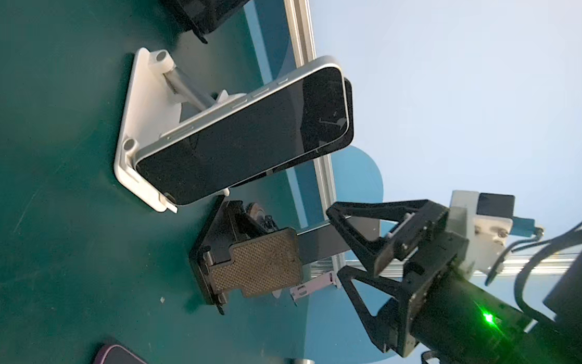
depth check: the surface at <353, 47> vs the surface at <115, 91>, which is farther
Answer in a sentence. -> Given the surface at <353, 47> and the surface at <115, 91>, the farther one from the lens is the surface at <353, 47>.
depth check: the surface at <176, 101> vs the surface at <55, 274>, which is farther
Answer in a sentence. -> Given the surface at <176, 101> and the surface at <55, 274>, the farther one from the lens is the surface at <176, 101>.
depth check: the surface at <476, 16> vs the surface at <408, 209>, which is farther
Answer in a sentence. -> Given the surface at <476, 16> and the surface at <408, 209>, the farther one from the lens is the surface at <476, 16>.
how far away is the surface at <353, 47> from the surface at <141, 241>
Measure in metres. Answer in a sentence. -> Taking depth into account, the surface at <141, 241> and the surface at <353, 47> are 0.502 m apart.
